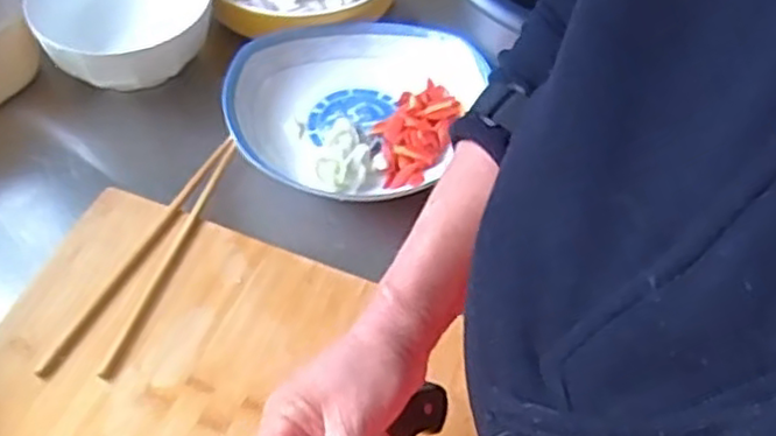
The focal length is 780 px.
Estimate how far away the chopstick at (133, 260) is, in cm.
56.7
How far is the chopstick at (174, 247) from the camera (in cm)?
56.7
